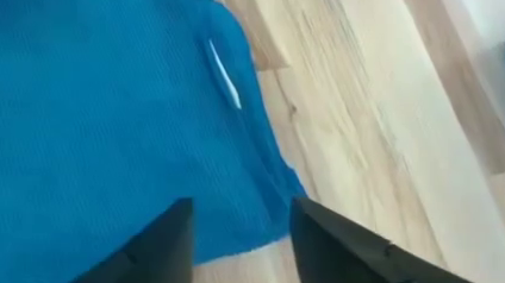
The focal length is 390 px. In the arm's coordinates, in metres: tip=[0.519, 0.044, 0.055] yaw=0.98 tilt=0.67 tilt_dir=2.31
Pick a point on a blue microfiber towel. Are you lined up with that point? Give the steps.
Blue microfiber towel: pixel (88, 120)
Where the gripper would land if it went straight down: (204, 225)
Offset right in the picture ≈ -0.050 m
Offset up in the picture ≈ 0.044 m
Picture right, in the arm's axes = (cos(yaw), sin(yaw)) = (cos(0.98), sin(0.98)) = (0.557, 0.830)
Picture up, in the arm's axes = (-sin(yaw), cos(yaw)) = (-0.830, 0.557)
Move = offset right * picture right + offset up * picture up = -0.050 * (0.557, 0.830) + 0.044 * (-0.830, 0.557) = (-0.064, -0.017) m
Target = tip + move = (0.519, 0.044) + (-0.064, -0.017) = (0.455, 0.027) m
Distance to move = sqrt((-0.064)^2 + (-0.017)^2) = 0.066 m
Lined up (within 0.02 m)? 0.066 >= 0.02, so no
